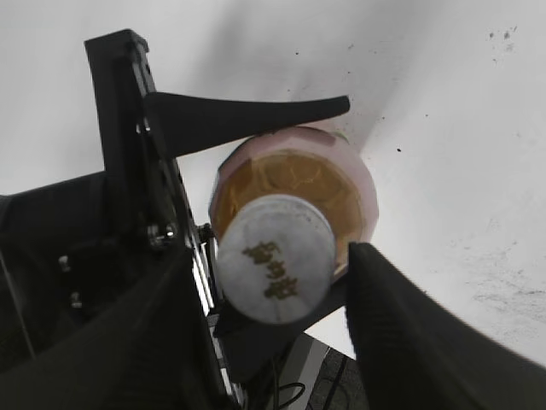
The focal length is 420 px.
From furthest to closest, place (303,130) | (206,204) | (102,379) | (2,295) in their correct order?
(206,204) → (303,130) → (2,295) → (102,379)

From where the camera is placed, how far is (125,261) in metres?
0.113

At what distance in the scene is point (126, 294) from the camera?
0.297ft

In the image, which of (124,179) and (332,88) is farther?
(332,88)

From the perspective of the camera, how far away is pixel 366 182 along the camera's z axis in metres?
0.133

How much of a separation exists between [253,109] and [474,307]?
261mm

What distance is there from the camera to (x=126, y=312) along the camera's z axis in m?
0.083

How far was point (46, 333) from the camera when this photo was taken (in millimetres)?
112

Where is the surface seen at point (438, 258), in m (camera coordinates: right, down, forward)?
(0.119, 0.050, 0.305)

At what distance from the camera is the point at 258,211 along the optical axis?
0.294ft

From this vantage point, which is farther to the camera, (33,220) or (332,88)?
(332,88)

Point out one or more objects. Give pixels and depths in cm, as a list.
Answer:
- small round light-grey cap [275,255]: 8.7 cm

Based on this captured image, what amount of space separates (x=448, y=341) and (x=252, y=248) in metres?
0.040

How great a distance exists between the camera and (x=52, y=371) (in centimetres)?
6.4

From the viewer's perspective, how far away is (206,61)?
0.295 metres

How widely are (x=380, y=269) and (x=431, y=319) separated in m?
0.021

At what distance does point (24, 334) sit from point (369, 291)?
0.088m

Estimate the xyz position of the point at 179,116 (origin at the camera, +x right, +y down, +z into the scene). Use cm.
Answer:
(-2.8, -2.1, 12.3)
